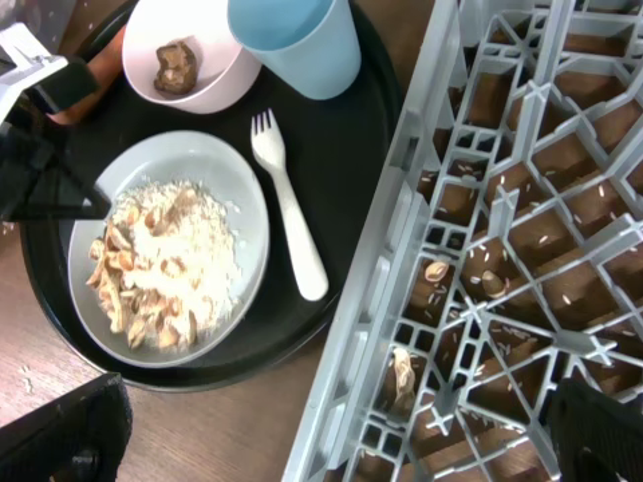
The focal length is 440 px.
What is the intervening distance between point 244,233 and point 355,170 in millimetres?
98

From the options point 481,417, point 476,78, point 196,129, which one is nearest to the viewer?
point 481,417

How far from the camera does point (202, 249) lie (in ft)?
1.14

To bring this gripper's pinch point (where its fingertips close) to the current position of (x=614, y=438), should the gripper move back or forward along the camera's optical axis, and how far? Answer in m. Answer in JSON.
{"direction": "back", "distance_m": 0.024}

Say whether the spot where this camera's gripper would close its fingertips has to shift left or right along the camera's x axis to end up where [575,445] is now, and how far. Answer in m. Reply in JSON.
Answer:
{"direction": "right", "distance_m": 0.047}

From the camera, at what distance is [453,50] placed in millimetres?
239

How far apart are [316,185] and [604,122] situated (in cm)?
19.5

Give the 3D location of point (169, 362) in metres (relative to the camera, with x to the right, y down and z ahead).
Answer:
(-0.113, 0.091, 0.328)

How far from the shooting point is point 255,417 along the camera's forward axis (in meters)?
0.31

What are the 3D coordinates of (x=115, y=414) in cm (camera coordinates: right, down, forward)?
(-4.2, 3.6, 9.0)

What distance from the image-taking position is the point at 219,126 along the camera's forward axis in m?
0.37

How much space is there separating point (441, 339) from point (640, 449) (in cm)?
21.0

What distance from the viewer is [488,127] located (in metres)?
0.29

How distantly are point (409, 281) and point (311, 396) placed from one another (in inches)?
4.13

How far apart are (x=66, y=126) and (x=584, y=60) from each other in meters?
0.45

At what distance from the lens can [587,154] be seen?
269mm

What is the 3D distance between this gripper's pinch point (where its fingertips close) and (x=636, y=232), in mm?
156

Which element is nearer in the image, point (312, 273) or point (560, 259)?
point (560, 259)

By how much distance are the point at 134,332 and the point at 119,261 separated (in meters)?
0.06

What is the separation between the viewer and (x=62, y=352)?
38.8 centimetres

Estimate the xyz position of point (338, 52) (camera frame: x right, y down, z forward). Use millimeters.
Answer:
(11, -124, 284)

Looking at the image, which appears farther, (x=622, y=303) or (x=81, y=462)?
(x=622, y=303)

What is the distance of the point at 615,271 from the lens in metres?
0.25

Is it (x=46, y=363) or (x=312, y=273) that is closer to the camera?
(x=312, y=273)

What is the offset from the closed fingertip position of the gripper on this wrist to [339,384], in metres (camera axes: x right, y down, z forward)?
(0.007, 0.037, 0.121)

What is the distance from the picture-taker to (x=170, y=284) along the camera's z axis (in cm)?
35.2

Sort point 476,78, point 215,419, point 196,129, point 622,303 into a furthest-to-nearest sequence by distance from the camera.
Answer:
point 196,129
point 215,419
point 476,78
point 622,303
